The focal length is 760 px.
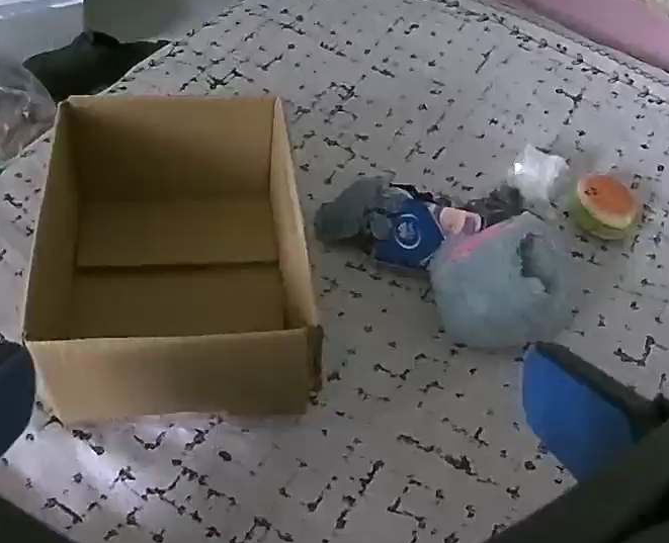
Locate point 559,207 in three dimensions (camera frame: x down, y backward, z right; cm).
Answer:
(-4.9, -60.0, 18.5)

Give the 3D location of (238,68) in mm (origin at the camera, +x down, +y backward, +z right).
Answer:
(-185, -665, -87)

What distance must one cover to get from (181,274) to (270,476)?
15.8 centimetres

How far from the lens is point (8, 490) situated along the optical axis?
15.65 inches

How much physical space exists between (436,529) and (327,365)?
5.18 inches

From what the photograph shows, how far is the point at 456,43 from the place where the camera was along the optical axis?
2.374 feet

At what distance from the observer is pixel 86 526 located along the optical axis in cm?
39.4

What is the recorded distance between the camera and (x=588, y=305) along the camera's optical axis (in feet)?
1.703

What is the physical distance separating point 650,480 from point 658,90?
733mm

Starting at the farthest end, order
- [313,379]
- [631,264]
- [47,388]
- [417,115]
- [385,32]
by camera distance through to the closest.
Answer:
[385,32], [417,115], [631,264], [313,379], [47,388]

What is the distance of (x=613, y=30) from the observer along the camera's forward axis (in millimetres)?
798

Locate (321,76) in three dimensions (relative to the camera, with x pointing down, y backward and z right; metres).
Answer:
(-0.178, -0.674, -0.011)

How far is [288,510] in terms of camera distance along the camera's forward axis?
16.49 inches

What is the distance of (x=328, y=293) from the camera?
0.522 m

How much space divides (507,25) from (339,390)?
466mm

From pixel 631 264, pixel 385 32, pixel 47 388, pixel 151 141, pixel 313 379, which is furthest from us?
pixel 385 32

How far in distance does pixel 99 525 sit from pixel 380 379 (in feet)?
0.644

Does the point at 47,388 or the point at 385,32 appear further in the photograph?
the point at 385,32

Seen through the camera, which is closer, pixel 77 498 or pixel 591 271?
pixel 77 498

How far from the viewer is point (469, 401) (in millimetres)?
461

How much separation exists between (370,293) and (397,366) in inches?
2.39

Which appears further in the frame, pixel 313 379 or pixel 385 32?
pixel 385 32

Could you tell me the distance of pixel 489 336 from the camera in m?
0.466
